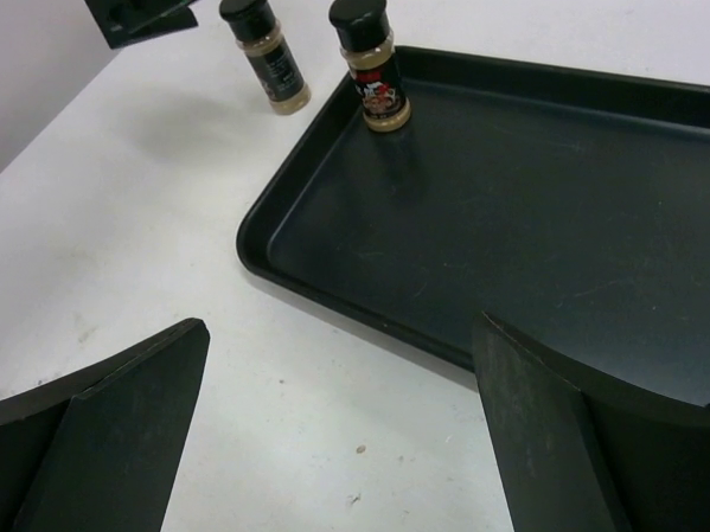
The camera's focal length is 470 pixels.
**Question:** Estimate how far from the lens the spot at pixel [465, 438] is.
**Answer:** 264 millimeters

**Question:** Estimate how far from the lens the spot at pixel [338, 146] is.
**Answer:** 402 millimeters

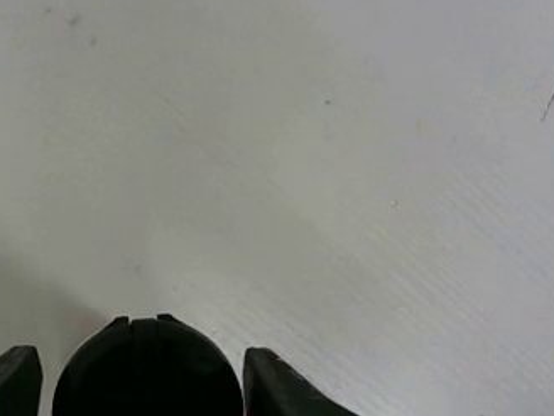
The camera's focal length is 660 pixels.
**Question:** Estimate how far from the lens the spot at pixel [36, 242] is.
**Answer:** 231 millimeters

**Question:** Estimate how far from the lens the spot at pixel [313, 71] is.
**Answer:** 277 millimeters

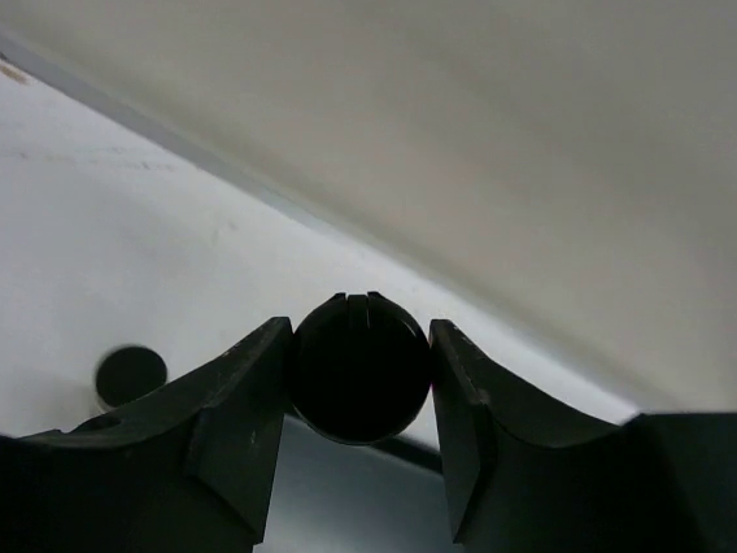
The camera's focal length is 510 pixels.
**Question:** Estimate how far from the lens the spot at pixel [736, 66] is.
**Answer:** 333 millimeters

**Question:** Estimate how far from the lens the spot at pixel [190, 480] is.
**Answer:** 72 millimeters

